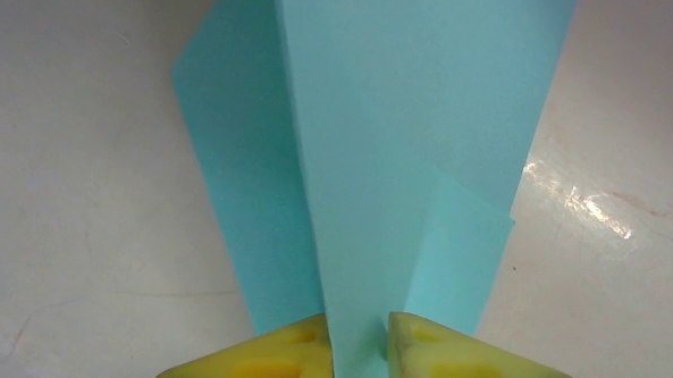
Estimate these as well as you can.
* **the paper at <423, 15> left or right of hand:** Right
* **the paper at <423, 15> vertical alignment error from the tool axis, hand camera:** 5.6 cm up
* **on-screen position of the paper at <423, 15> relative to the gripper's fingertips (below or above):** Above
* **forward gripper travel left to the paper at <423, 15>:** 7.0 cm
